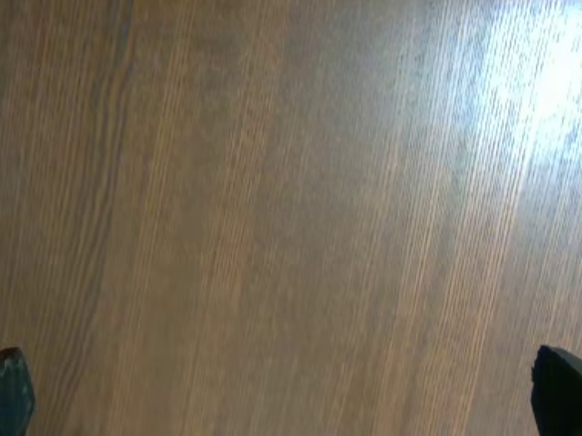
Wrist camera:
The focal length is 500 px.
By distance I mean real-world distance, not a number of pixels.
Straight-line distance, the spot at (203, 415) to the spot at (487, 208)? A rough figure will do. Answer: I get 10in.
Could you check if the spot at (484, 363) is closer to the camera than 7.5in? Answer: no
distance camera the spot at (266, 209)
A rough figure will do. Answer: Approximately 14in.
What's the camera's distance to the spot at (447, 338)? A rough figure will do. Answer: Looks like 15in.
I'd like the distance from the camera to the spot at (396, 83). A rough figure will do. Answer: Approximately 14in.
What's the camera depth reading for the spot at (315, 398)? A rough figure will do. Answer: 15in.
